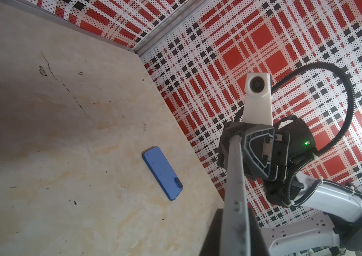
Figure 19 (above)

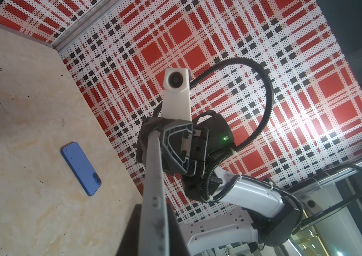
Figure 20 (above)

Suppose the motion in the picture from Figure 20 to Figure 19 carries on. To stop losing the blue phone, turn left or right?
Right.

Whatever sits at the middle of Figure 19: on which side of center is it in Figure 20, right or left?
Left.

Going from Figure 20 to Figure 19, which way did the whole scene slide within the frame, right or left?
Right.

